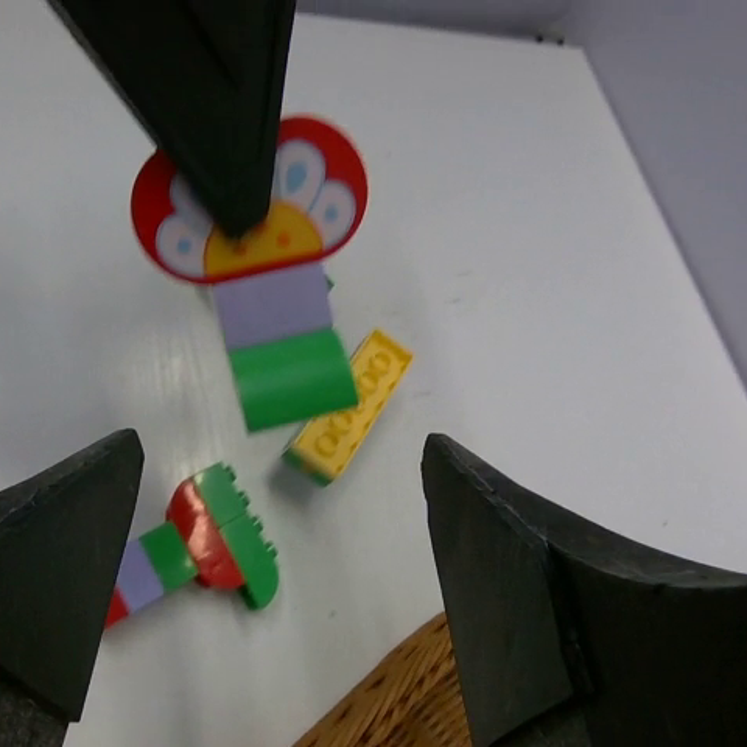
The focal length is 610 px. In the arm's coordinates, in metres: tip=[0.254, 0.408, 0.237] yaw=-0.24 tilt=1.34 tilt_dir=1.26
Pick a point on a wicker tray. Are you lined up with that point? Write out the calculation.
Wicker tray: at (406, 704)
Spot straight below the gripper: (187, 560)
Offset right in the image ≈ 0.107 m
Offset up in the image ≈ -0.066 m
Image right, in the arm's axes = (cos(yaw), sin(yaw)) = (cos(-0.24), sin(-0.24)) = (0.971, -0.238)
Image up, in the arm's axes = (-sin(yaw), cos(yaw)) = (0.238, 0.971)
Move = offset right · image right + offset up · image up = 0.107 · (0.971, -0.238) + (-0.066) · (0.238, 0.971) = (0.088, -0.090) m
Target = tip + move = (0.254, 0.408) + (0.088, -0.090) = (0.342, 0.318) m
Distance to move = √(0.088² + (-0.090)²) = 0.126 m
Lined up (within 0.02 m)? 0.126 ≥ 0.02, so no
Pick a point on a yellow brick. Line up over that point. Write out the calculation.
Yellow brick: at (327, 442)
Spot straight below the gripper: (187, 560)
Offset right in the image ≈ 0.071 m
Offset up in the image ≈ 0.066 m
Image right, in the arm's axes = (cos(yaw), sin(yaw)) = (cos(-0.24), sin(-0.24)) = (0.971, -0.238)
Image up, in the arm's axes = (-sin(yaw), cos(yaw)) = (0.238, 0.971)
Move = offset right · image right + offset up · image up = 0.071 · (0.971, -0.238) + 0.066 · (0.238, 0.971) = (0.085, 0.047) m
Target = tip + move = (0.254, 0.408) + (0.085, 0.047) = (0.339, 0.455) m
Distance to move = √(0.085² + 0.047²) = 0.097 m
Lined up before moving (within 0.02 m)? 0.097 ≥ 0.02, so no
